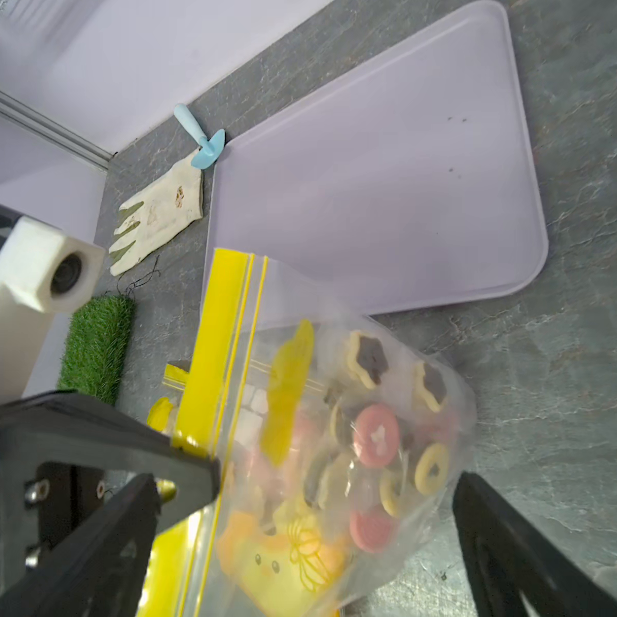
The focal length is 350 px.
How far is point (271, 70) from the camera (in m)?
0.509
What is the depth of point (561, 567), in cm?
6.4
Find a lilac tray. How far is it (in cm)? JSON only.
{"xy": [380, 187], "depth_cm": 35.0}
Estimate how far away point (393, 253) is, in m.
0.325
